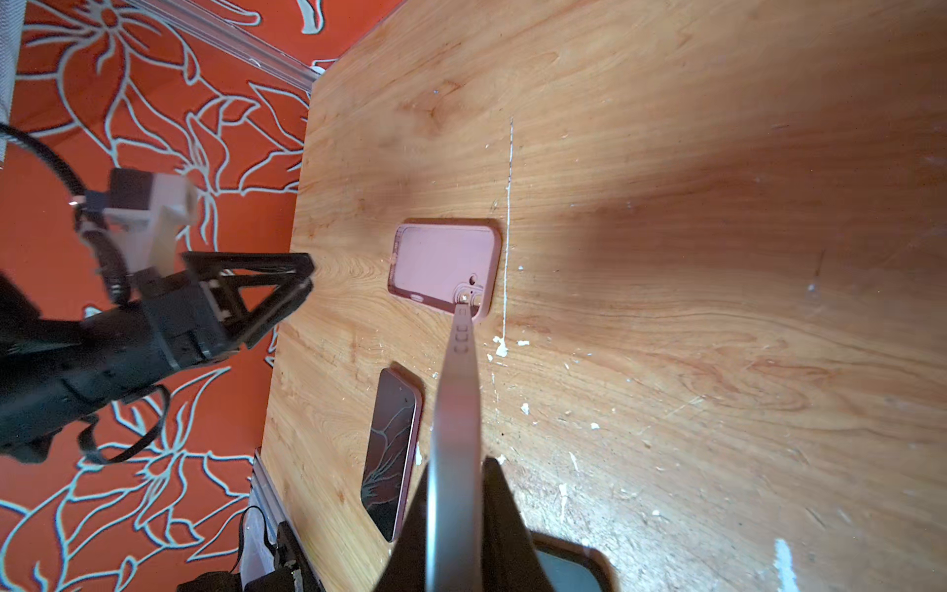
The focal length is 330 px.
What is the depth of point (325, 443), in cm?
46.2
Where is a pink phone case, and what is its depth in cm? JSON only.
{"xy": [445, 257], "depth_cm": 31.7}
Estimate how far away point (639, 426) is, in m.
0.18
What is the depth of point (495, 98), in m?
0.29
